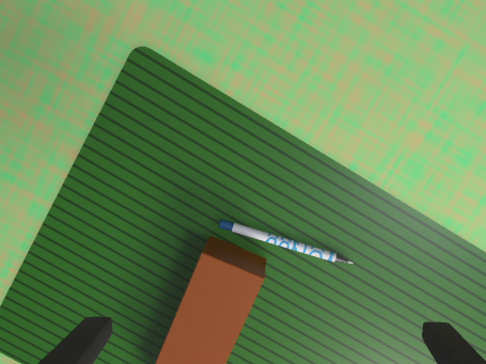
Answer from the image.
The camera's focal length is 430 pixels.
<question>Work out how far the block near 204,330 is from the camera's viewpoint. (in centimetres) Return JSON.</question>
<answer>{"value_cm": 31.9}</answer>
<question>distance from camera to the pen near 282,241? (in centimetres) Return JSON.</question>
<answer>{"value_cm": 33.6}</answer>
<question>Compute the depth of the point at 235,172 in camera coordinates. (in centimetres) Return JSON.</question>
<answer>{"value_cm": 33.6}</answer>
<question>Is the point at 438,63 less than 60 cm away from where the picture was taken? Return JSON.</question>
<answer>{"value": true}</answer>
